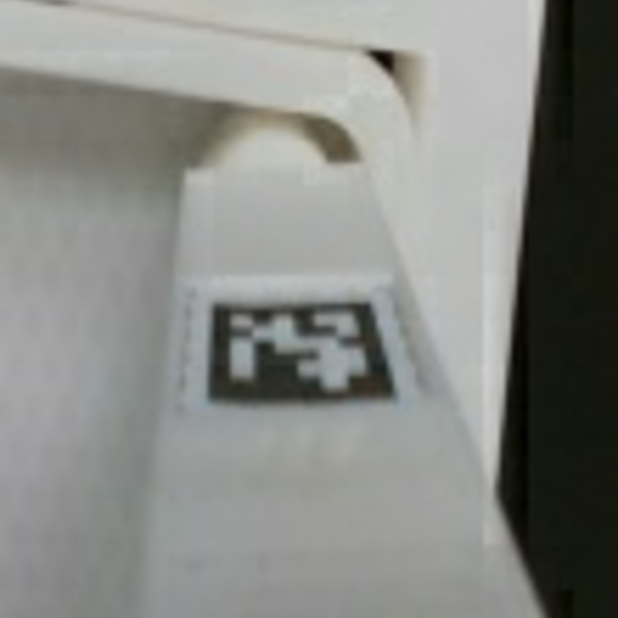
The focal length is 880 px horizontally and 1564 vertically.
Need depth of the surface at (137, 525) from the camera.
0.196 meters

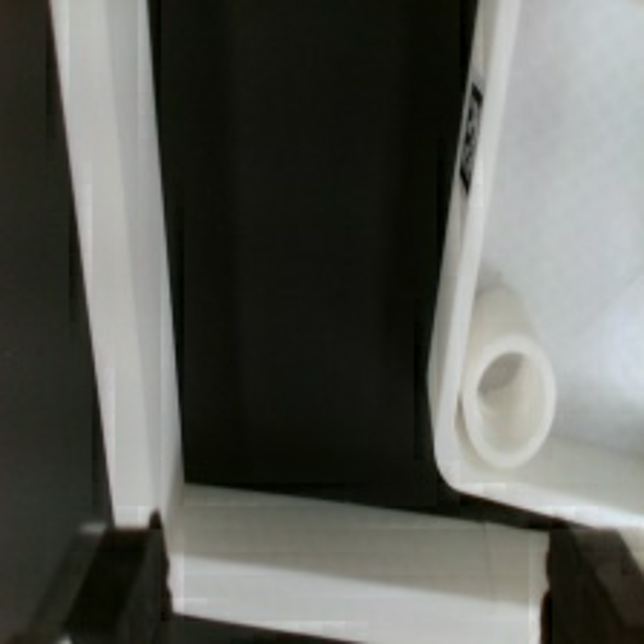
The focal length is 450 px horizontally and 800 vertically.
Need depth of the surface at (536, 452) from the camera.
0.197 meters

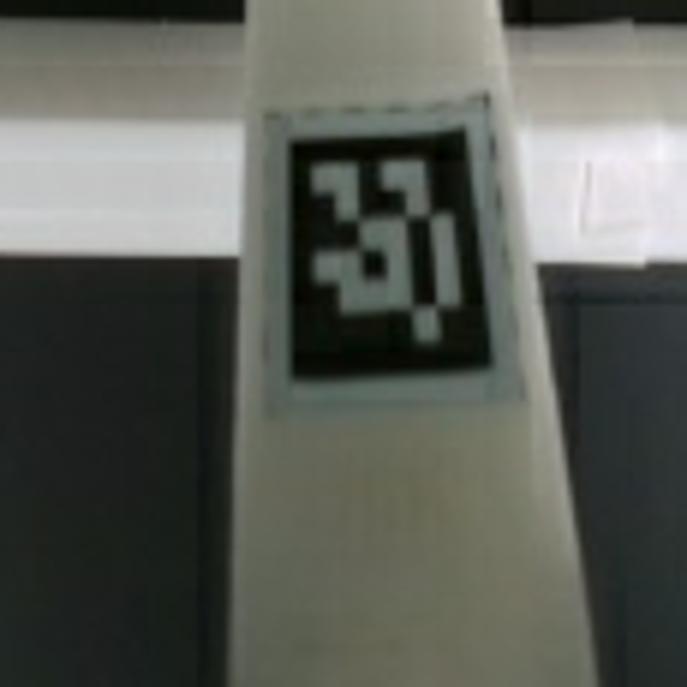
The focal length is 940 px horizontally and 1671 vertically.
Need depth of the surface at (20, 50) from the camera.
0.229 meters

